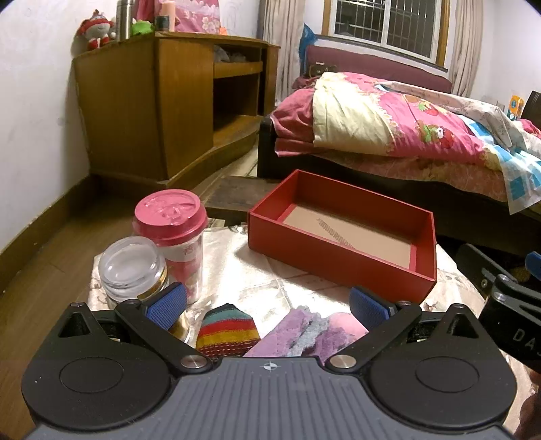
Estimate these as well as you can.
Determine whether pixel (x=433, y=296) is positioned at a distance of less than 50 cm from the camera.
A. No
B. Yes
B
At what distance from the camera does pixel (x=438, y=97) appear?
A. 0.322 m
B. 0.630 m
B
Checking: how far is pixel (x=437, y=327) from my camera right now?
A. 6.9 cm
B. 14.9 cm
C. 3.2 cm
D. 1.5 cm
A
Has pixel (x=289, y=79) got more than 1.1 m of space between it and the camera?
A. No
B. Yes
B
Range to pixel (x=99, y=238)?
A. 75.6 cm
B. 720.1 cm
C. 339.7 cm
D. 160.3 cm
A
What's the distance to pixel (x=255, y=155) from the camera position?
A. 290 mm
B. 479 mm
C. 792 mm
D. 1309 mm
D
